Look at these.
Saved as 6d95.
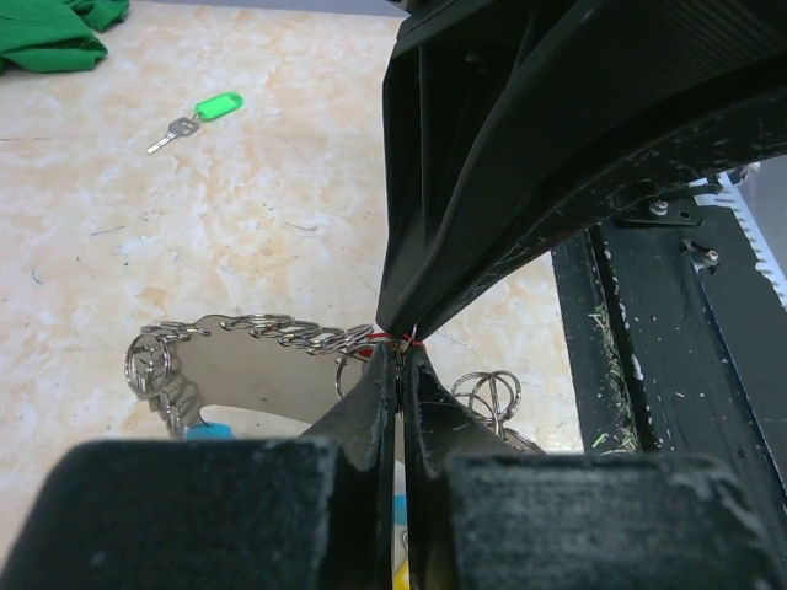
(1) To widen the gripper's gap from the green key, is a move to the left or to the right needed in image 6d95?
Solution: Right.
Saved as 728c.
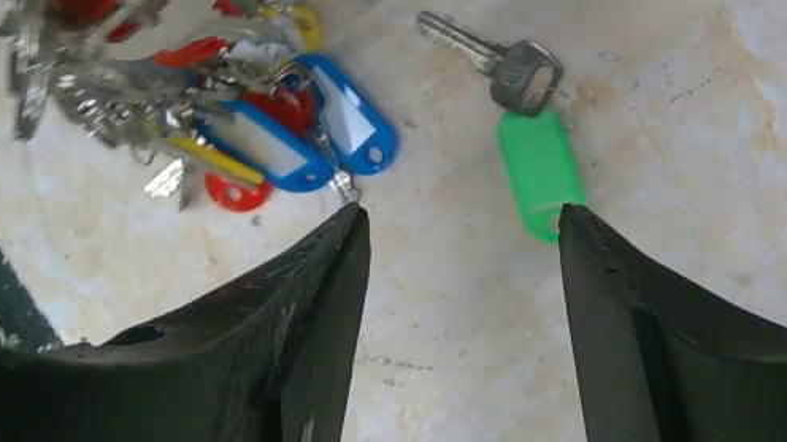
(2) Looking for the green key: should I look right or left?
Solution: Right.
